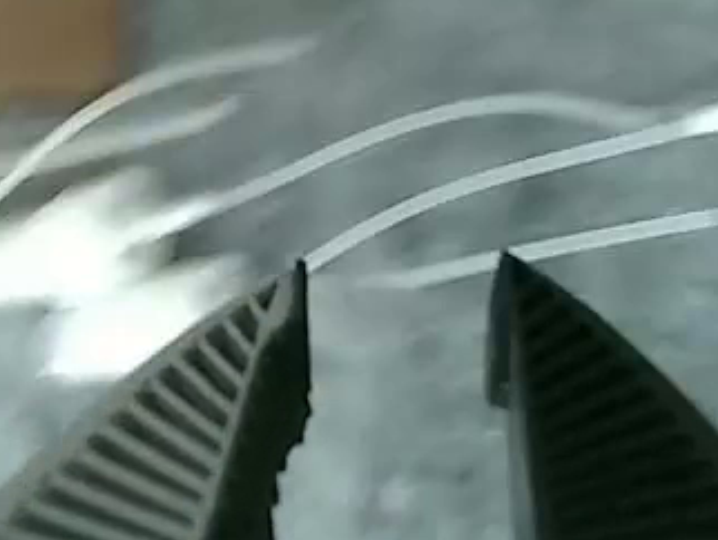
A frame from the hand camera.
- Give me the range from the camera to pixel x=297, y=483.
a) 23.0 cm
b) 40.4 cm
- a) 23.0 cm
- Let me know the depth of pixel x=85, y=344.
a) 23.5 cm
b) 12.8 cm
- a) 23.5 cm
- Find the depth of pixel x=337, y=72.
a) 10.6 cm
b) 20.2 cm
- b) 20.2 cm
